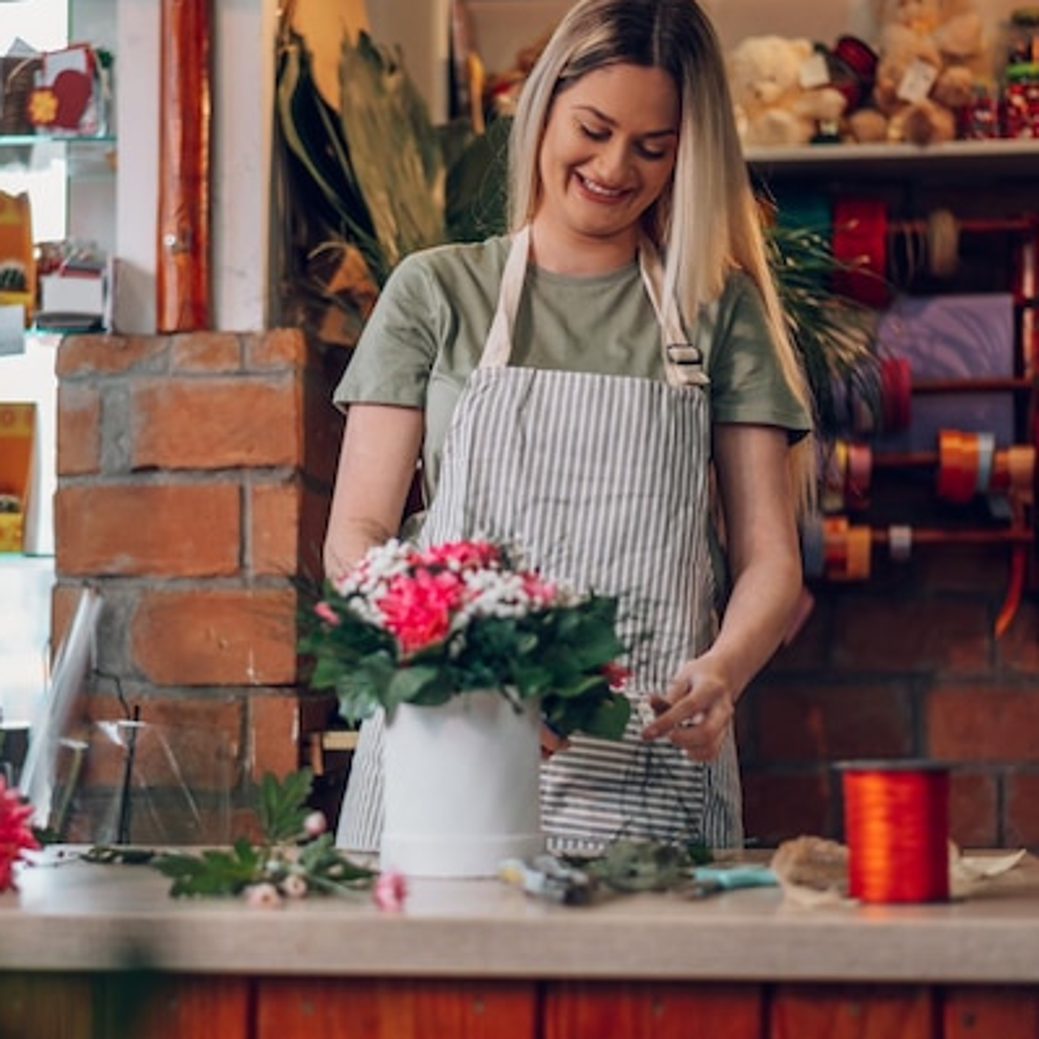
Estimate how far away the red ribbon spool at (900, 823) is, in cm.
143.1
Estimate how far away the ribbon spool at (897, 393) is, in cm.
372.7
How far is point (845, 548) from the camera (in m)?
3.717
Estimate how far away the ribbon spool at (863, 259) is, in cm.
378.5
